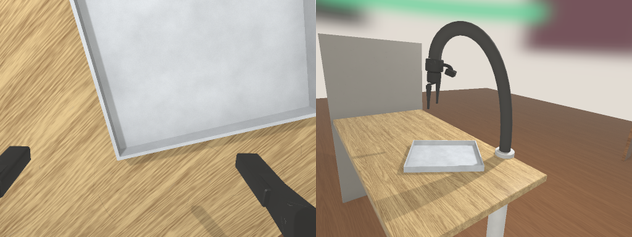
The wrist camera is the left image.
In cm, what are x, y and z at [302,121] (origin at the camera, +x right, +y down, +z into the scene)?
(17.9, 0.3, 38.4)

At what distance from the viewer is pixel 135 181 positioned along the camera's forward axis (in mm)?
394

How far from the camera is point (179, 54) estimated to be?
338 mm

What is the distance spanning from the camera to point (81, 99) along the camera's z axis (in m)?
0.348

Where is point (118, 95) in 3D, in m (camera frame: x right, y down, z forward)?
(-0.048, -0.028, 0.348)

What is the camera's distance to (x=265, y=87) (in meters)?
0.361

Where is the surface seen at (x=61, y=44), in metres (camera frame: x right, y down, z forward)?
(-0.111, -0.086, 0.324)

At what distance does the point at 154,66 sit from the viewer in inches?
13.38

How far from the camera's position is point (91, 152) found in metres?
0.374

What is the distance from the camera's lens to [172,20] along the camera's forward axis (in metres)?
0.324

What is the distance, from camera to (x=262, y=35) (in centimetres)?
33.9

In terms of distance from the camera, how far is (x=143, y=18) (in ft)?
1.051
